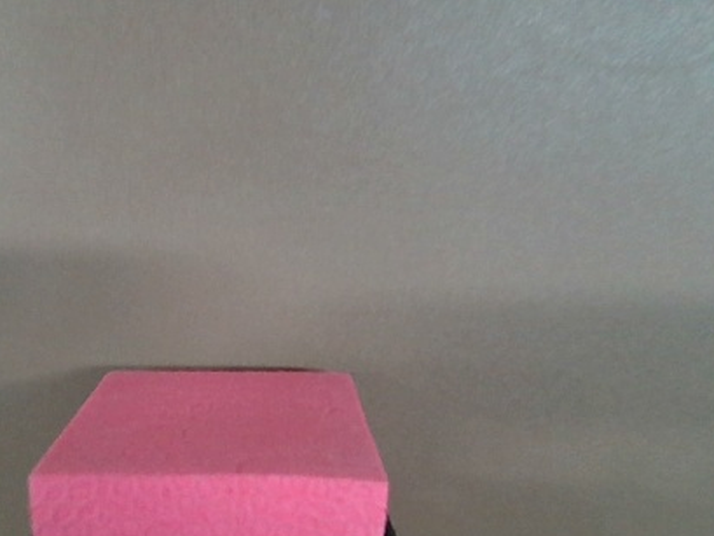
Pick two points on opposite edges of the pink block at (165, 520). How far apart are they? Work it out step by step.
True size ≈ 5.8 cm
Endpoints: (32, 520), (384, 520)
Size in the image = 384 - 32 = 352 px
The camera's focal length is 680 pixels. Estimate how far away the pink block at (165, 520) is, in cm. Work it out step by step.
Distance from the camera = focal length · true size / size in the image = 680 · 5.8 / 352 = 11.2 cm
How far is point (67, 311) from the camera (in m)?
0.182
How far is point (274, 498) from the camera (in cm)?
11.0
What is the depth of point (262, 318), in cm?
18.2
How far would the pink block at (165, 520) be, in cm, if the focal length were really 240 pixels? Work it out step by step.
Distance from the camera = focal length · true size / size in the image = 240 · 5.8 / 352 = 4.0 cm
